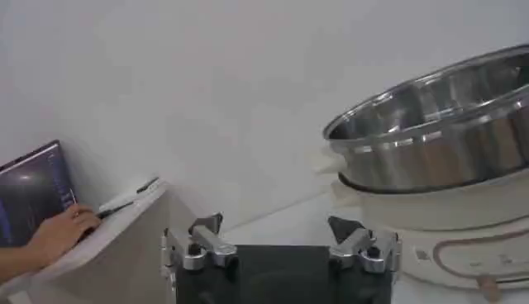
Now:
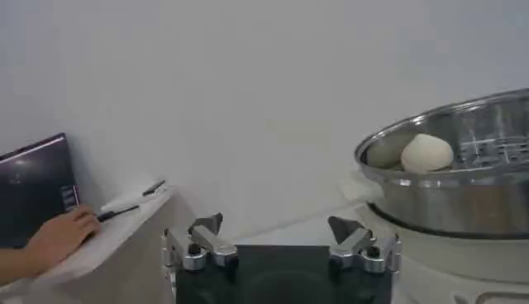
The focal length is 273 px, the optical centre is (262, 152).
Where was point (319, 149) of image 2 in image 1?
[301, 136]
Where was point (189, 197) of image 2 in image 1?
[182, 192]
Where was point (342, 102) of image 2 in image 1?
[319, 89]
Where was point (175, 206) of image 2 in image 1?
[169, 202]
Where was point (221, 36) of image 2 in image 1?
[198, 35]
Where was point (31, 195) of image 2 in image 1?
[31, 202]
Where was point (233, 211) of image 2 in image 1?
[224, 202]
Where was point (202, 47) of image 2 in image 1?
[182, 47]
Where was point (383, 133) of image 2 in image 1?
[351, 112]
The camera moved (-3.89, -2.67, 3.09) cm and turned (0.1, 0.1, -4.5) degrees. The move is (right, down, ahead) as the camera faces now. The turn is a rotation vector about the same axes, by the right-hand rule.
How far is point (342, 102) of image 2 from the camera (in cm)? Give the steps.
In image 1: (319, 89)
Lens distortion: small
Corrected for the turn = (319, 89) rotated by (-0.1, -0.1, 4.5) degrees = (323, 94)
Parallax in x = 323 - 342 = -19 px
Pixels from centre = 323 - 262 = 61 px
Depth = (focal length * move right - pixels from centre * move ahead) / parallax = (273 * (-3.89) - 61 * 3.09) / (-19) = (-1061.97 - 188.49) / (-19) = -1250.46 / (-19) = 65.8 cm
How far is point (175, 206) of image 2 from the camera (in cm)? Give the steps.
In image 1: (169, 202)
Lens distortion: small
Corrected for the turn = (169, 202) rotated by (-0.1, -0.1, 4.5) degrees = (165, 195)
Parallax in y = 195 - 206 = -11 px
Pixels from centre = 195 - 152 = 43 px
Depth = (focal length * move down - pixels from centre * move ahead) / parallax = (273 * (-2.67) - 43 * 3.09) / (-11) = (-728.91 - 132.87) / (-11) = -861.78 / (-11) = 78.3 cm
